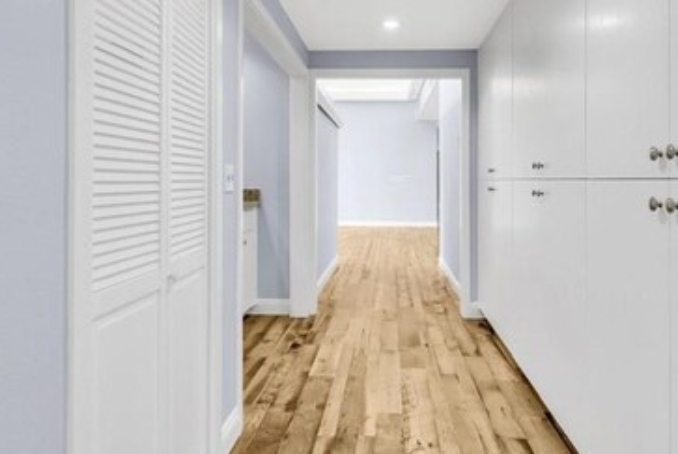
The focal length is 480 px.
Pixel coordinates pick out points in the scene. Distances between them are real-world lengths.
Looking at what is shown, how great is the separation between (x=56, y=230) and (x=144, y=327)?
0.50m

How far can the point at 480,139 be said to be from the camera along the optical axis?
391 cm

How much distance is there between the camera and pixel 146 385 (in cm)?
145

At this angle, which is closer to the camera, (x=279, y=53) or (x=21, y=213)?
(x=21, y=213)

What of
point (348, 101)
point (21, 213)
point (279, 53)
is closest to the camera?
point (21, 213)

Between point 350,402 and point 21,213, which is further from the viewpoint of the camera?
point 350,402

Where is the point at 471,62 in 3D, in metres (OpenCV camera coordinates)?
(1.16, -1.44, 3.97)

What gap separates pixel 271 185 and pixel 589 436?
315 centimetres

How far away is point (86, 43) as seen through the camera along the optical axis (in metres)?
1.04

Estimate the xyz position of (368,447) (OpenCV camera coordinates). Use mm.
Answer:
(138, 926, 2166)

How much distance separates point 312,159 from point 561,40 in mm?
2509

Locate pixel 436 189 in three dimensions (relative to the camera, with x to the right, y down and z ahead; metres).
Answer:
(2.29, -0.92, 11.01)

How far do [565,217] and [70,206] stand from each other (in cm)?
179

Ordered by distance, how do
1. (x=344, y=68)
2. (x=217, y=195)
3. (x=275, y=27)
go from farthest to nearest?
(x=344, y=68)
(x=275, y=27)
(x=217, y=195)

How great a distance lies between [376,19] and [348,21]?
0.21 m

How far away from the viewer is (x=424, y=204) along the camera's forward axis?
11.1 meters

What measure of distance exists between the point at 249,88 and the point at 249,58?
10.3 inches

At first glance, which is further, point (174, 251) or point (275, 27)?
point (275, 27)

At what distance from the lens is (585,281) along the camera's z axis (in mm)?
1786

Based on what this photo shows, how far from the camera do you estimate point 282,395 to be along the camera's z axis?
2.71 metres

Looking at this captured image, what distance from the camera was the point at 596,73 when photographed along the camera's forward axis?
160 centimetres

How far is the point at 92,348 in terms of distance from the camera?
3.79 ft

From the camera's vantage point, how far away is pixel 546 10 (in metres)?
2.13
